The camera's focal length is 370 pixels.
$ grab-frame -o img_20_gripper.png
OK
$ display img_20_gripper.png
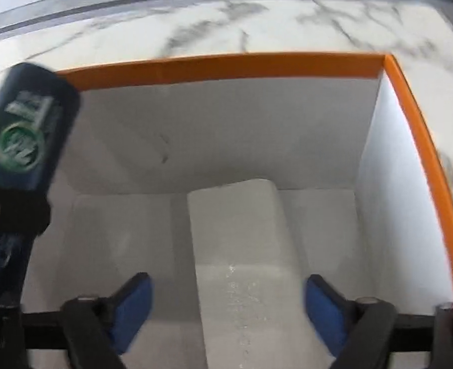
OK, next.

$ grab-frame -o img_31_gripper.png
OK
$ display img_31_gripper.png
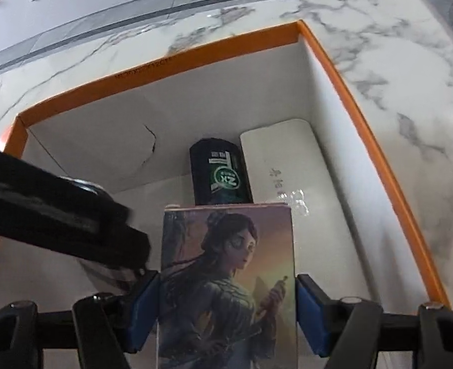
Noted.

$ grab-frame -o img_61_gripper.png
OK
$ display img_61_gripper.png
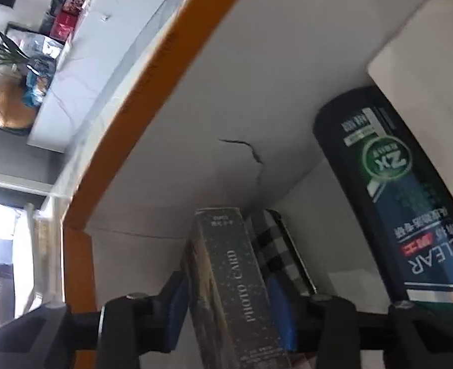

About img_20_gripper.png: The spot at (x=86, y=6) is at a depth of 140 cm.
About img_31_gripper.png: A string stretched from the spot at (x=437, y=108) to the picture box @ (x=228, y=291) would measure 28 cm.
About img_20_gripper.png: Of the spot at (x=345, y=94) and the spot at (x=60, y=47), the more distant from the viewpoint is the spot at (x=60, y=47).
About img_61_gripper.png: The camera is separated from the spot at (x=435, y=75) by 12 cm.
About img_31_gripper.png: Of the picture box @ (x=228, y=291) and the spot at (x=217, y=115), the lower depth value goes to the picture box @ (x=228, y=291).
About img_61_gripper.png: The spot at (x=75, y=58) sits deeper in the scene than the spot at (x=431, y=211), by 175 cm.
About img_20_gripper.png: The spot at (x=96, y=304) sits 9 cm from the camera.
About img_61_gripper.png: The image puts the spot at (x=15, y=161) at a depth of 260 cm.
